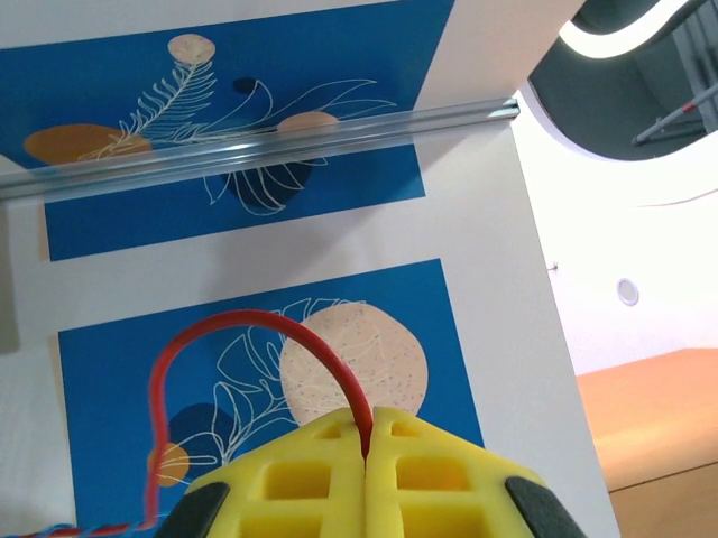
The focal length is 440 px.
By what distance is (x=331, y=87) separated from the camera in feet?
2.07

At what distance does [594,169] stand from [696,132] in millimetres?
416

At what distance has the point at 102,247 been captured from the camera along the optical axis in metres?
0.70

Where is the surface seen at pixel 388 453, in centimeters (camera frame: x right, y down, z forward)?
(0.5, 3.0, 7.2)

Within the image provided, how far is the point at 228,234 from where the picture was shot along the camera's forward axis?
722 mm

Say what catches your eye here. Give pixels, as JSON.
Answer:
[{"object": "red cable", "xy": [241, 318]}]

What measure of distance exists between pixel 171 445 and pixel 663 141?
227.9cm

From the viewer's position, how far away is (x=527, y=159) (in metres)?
2.40

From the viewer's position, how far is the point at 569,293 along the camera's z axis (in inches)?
86.92

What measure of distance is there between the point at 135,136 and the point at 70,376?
0.37 m

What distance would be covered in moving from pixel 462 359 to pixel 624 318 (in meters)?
1.75

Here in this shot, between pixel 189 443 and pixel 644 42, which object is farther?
pixel 644 42

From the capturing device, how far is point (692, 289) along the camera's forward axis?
198.8cm

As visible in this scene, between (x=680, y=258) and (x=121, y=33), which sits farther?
(x=680, y=258)

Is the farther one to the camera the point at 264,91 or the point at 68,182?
the point at 68,182

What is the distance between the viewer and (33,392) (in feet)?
2.13

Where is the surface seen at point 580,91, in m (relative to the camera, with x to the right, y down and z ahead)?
(1.175, -0.942, 2.327)

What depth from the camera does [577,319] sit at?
2160 mm
